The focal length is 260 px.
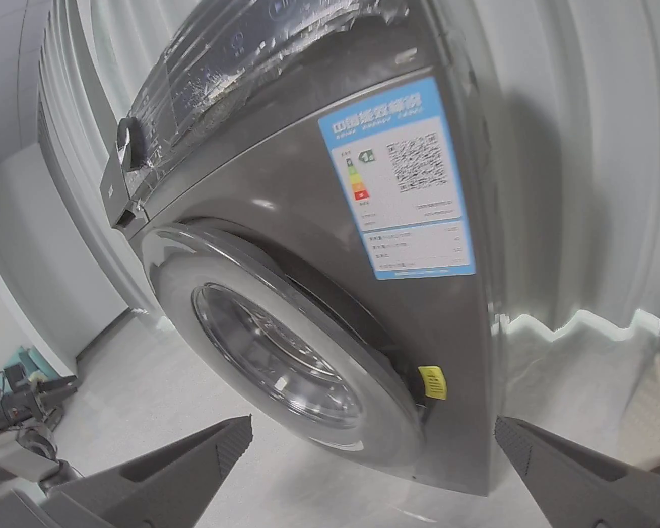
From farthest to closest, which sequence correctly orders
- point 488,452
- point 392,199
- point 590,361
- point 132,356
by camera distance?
point 132,356, point 590,361, point 488,452, point 392,199

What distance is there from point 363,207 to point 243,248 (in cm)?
9.9

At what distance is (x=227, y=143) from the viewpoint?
18.0cm

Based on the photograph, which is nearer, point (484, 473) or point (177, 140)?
point (177, 140)

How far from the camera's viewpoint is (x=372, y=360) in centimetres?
18.0

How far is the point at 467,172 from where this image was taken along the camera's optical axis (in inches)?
4.60

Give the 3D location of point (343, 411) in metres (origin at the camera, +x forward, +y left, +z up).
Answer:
(0.391, -0.017, -0.240)

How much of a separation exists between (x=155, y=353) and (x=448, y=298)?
7.027 ft

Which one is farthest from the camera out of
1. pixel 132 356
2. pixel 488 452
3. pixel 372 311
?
pixel 132 356

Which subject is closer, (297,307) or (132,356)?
(297,307)

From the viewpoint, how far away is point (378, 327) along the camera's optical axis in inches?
8.19

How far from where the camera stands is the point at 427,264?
153mm

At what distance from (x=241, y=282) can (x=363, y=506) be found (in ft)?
2.112

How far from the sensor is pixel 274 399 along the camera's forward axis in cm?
47.2

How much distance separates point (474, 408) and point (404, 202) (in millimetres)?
214

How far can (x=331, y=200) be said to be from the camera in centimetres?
16.4

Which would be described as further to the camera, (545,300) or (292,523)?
(545,300)

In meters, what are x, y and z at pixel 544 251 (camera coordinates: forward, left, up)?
(0.546, -0.549, 0.043)

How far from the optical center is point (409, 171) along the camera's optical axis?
0.422 ft

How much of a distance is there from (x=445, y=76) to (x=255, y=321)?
504mm

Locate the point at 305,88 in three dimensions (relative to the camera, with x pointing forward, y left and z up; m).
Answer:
(0.130, 0.016, 0.095)

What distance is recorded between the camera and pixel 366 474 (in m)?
0.547

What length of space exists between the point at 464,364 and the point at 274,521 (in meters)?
0.737
